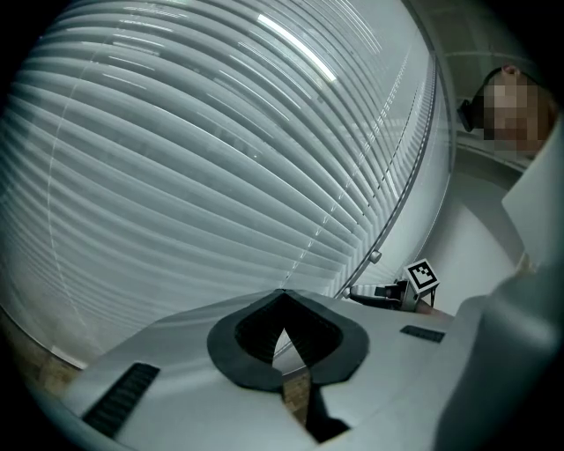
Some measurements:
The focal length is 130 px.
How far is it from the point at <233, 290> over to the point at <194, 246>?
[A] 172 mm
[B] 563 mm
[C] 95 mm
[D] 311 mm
C
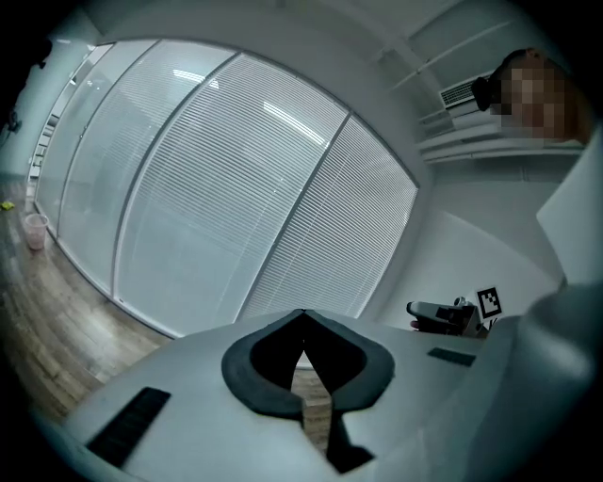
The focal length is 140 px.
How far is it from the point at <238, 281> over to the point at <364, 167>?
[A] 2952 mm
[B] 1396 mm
B
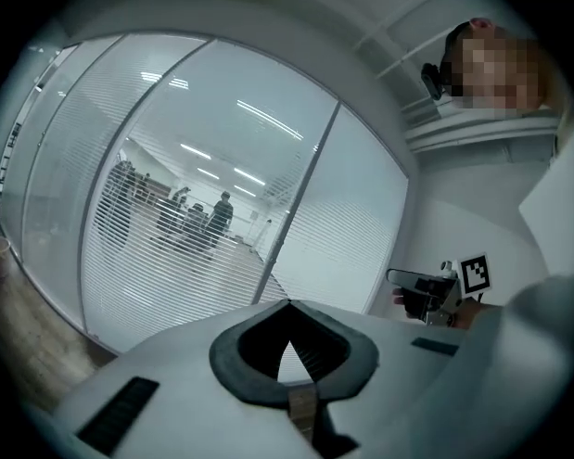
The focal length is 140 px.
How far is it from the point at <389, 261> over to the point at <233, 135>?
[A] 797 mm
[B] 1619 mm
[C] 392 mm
B
